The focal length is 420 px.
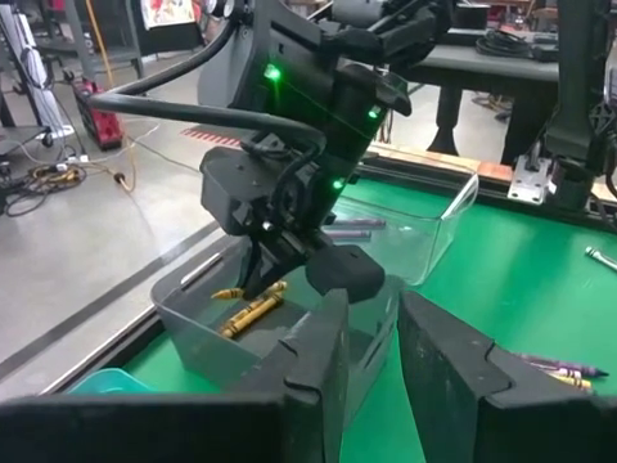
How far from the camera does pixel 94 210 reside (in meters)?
2.419

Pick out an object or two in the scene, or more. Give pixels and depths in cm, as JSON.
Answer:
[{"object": "gold crayon", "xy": [252, 317], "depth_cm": 43.4}]

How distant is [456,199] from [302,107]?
0.831 feet

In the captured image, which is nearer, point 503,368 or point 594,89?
point 503,368

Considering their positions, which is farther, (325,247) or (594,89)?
(594,89)

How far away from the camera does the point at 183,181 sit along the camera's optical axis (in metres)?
2.688

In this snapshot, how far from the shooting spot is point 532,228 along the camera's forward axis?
1.900ft

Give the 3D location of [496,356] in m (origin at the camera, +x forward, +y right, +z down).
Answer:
(0.067, 0.032, 0.021)

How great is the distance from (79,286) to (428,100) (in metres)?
3.181

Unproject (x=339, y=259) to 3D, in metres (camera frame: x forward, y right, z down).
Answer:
(0.298, 0.023, 0.020)

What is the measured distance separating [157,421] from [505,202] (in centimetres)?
67.4

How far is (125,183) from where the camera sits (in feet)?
8.781

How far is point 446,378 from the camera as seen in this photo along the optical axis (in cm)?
6.9

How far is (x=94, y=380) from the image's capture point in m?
0.307

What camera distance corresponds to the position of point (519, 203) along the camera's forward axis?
0.617m

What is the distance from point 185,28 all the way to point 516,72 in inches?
218.96

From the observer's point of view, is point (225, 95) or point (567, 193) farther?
point (567, 193)

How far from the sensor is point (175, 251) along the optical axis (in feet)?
6.803
